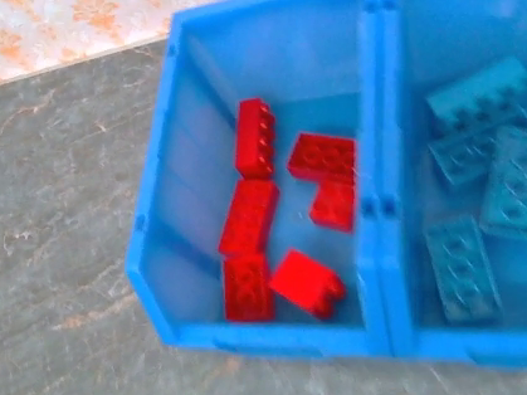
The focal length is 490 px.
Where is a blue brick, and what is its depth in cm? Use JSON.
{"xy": [468, 292], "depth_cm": 30.5}
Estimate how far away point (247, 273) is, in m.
0.37
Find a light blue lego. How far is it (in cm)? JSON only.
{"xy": [471, 101], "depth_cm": 33.3}
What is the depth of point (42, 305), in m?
0.47
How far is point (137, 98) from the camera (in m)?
0.52
